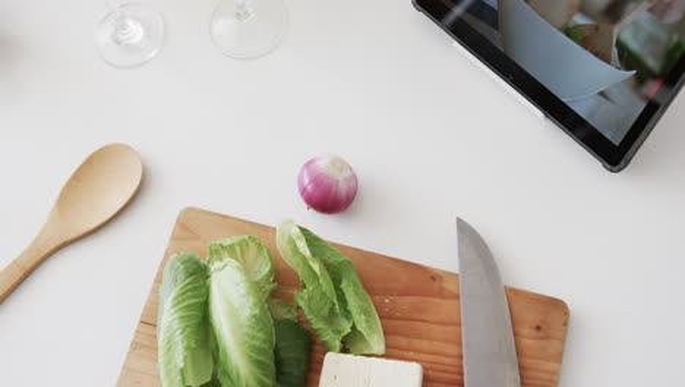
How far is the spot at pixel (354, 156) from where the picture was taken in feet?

4.0 ft.

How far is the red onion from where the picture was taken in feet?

3.8 ft.

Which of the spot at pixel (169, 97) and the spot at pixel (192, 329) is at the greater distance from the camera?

The spot at pixel (169, 97).

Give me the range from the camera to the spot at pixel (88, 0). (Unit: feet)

4.3 ft.

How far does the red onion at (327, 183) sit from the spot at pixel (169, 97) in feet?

0.7 ft.

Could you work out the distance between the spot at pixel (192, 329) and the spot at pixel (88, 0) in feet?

1.5 ft.

